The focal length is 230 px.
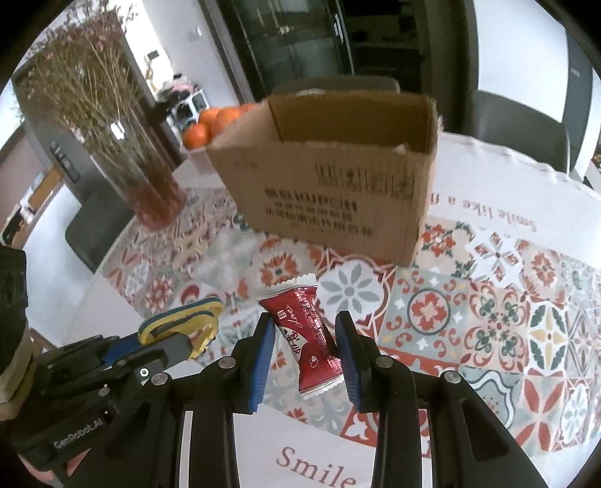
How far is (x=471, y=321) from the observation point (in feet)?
0.644

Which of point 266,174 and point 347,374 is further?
point 266,174

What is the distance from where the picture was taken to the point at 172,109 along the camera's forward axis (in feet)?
4.315

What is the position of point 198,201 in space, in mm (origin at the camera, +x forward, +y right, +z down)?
(445, -224, -122)

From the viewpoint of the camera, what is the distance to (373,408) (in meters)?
0.066

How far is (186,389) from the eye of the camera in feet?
0.219

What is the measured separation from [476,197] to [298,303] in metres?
0.350

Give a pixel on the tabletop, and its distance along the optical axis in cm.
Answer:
(488, 318), 19.1 cm

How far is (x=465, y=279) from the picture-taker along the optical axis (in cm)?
22.5

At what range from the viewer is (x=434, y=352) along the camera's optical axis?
19.3 cm

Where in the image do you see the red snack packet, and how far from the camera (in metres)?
(304, 337), 0.110 metres

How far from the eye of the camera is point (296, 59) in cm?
109.1

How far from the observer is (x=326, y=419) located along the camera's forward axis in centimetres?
18.3

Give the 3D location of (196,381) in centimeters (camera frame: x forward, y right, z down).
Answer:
(7.1, -4.0, 4.6)

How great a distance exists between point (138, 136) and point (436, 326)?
21.37 inches

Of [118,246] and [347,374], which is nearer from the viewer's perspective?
[347,374]

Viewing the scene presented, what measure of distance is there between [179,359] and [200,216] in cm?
34.5

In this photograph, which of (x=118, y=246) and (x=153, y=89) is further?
(x=153, y=89)

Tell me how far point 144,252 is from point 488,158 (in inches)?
29.29
